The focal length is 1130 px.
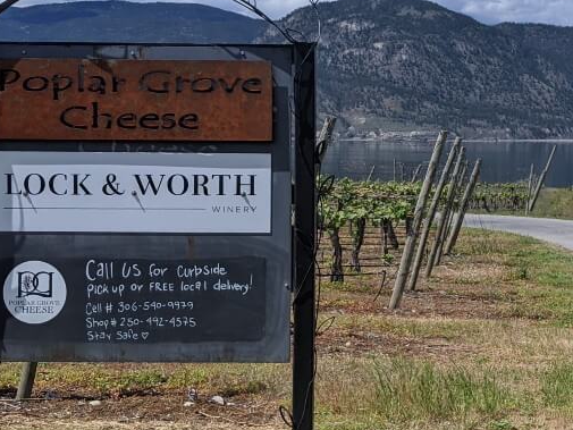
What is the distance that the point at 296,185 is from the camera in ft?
15.9

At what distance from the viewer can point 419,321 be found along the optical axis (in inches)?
512

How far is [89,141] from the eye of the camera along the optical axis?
4924 mm

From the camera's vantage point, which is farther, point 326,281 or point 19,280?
point 326,281

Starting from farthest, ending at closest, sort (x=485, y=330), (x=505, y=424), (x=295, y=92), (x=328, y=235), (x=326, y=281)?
(x=328, y=235)
(x=326, y=281)
(x=485, y=330)
(x=505, y=424)
(x=295, y=92)

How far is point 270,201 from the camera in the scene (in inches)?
194

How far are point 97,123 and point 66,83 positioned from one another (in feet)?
0.68

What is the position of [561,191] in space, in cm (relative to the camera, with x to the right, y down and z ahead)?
(1466, -125, 5925)

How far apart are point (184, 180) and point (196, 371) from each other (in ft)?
16.3

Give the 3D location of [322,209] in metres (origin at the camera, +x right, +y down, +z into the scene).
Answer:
(0.59, -0.09, 18.09)

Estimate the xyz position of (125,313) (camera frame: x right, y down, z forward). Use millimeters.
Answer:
(-683, 421, 4990)

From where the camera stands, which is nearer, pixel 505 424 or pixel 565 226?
pixel 505 424

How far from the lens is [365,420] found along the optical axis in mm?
7537

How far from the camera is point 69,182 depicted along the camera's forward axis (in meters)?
4.95

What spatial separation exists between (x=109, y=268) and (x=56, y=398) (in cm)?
402

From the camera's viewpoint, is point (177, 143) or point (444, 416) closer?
point (177, 143)

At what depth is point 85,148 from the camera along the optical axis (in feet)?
16.2

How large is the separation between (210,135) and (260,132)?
0.21 meters

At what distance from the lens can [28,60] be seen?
4883 millimetres

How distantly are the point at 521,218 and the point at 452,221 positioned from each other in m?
14.7

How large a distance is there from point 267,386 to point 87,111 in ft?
14.9

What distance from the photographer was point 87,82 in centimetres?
490

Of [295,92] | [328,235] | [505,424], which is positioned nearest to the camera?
[295,92]
